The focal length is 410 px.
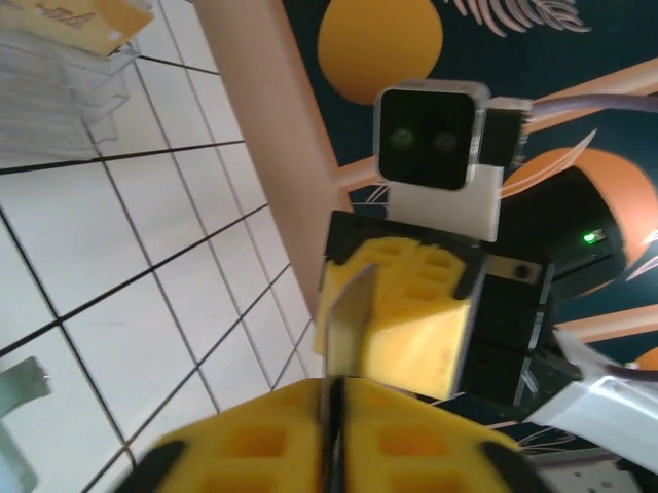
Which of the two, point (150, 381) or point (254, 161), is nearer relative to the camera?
point (150, 381)

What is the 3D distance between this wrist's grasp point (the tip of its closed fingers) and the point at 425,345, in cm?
4.0

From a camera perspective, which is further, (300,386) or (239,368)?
(239,368)

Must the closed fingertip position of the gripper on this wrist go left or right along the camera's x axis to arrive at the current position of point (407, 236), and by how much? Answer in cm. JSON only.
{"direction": "right", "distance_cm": 3.4}

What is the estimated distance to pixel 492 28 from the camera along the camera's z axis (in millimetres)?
558

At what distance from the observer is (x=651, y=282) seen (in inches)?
24.03

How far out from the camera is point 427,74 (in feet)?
1.935

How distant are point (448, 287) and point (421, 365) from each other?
0.027 metres

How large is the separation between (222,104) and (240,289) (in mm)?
271

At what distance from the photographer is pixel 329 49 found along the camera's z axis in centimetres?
60.8

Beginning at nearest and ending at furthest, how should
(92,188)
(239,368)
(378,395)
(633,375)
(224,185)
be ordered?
1. (378,395)
2. (633,375)
3. (92,188)
4. (239,368)
5. (224,185)

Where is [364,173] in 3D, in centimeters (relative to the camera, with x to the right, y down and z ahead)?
(5.9, -12.1, 64.8)

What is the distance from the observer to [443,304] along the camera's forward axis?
124 mm

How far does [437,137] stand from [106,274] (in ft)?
0.868

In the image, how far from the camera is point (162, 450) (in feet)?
0.200

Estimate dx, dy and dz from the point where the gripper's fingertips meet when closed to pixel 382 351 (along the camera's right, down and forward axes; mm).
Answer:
(15, -4, 24)

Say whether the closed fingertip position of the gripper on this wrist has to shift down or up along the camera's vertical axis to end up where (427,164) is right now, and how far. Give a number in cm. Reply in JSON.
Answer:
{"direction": "up", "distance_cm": 6.9}

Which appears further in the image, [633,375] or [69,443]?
[633,375]

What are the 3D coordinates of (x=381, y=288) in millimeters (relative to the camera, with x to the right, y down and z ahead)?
(18, 13, 134)

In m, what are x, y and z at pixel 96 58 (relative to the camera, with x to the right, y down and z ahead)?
(-0.157, -0.130, 0.274)

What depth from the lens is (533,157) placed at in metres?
0.591

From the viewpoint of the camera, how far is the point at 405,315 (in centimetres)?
12.0

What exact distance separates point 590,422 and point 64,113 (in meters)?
0.450

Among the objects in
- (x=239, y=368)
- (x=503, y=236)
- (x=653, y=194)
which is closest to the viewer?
(x=503, y=236)

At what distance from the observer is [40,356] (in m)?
0.246

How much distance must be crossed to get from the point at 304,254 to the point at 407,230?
52.5cm

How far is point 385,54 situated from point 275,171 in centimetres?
24.4
